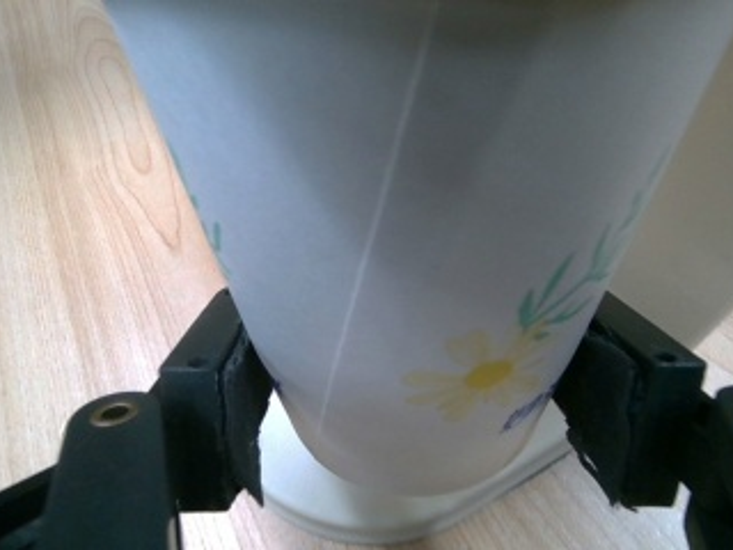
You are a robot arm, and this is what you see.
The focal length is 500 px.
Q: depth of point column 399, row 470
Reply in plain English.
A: The camera is separated from point column 399, row 470 by 7.9 cm.
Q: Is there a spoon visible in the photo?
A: No, there isn't.
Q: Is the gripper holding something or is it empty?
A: Holding something
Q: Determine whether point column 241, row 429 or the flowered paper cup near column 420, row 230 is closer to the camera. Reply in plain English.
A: Between point column 241, row 429 and the flowered paper cup near column 420, row 230, the one more in the foreground is the flowered paper cup near column 420, row 230.
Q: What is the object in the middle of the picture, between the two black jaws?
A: It is a white paper cup with a floral design.
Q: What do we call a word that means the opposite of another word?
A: A word that means the opposite of another is called an antonym.
